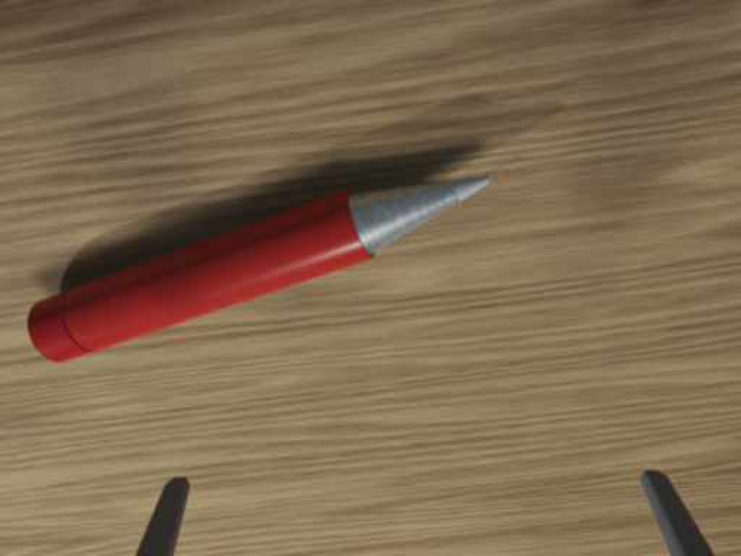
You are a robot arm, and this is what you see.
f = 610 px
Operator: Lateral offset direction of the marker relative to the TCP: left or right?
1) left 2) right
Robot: 1
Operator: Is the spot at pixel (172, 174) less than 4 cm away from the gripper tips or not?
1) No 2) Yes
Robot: 1
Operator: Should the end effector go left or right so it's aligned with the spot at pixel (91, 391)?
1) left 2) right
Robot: 1
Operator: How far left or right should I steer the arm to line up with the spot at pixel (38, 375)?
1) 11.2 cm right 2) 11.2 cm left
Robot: 2
